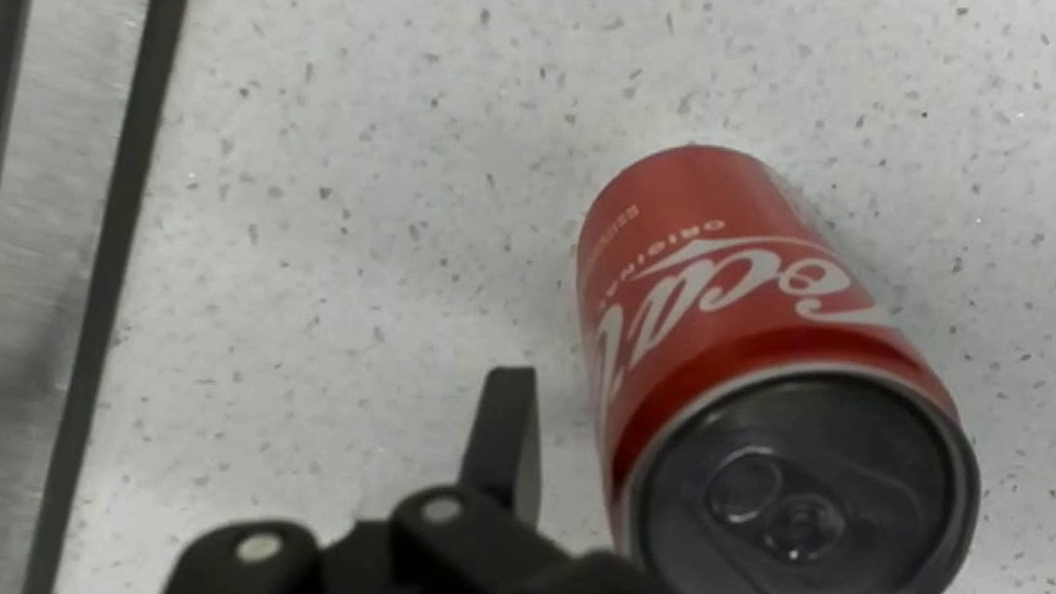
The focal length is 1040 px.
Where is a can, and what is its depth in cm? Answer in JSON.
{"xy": [774, 381], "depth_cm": 14.8}
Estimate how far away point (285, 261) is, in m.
0.24
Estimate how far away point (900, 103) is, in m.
0.24
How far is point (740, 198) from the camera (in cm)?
20.3
